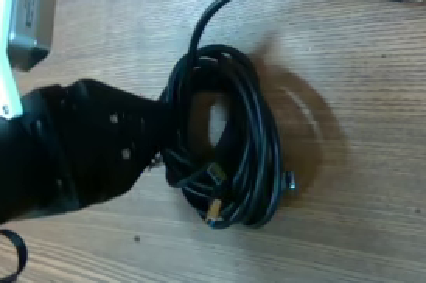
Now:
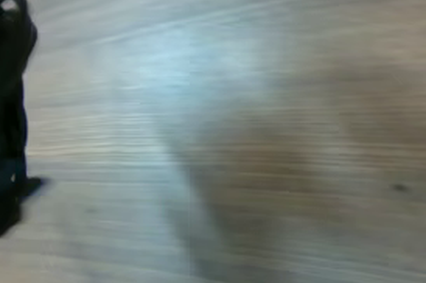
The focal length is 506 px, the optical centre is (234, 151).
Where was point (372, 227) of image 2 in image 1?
[407, 175]
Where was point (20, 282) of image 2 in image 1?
[49, 235]
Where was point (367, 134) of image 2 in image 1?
[403, 77]
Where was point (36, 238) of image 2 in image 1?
hidden
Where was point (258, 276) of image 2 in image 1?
[288, 225]
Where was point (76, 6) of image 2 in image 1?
out of view
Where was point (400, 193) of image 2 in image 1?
out of view
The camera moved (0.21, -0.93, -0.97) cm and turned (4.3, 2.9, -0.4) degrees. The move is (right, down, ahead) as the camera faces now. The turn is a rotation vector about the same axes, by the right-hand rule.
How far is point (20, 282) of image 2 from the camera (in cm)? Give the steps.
Same point in image 1: (49, 235)
Lens distortion: small
Without the rotation = (49, 235) rotated by (-4.3, -2.9, 0.4) degrees = (15, 275)
Parallax in y = 275 − 282 = -7 px, too small to triangulate
Estimated depth ≈ 46.2 cm
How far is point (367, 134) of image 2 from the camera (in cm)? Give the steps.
Same point in image 1: (403, 77)
Lens distortion: small
Without the rotation = (403, 77) rotated by (-4.3, -2.9, 0.4) degrees = (374, 117)
Parallax in y = 117 − 134 = -17 px
Pixels from centre = 117 − 151 = -34 px
Depth = (focal length × move down − pixels from centre × move ahead) / parallax = (506 × (-0.93) − (-34) × (-0.97)) / (-17) = (-470.58 − 32.98) / (-17) = -503.56 / (-17) = 29.6 cm
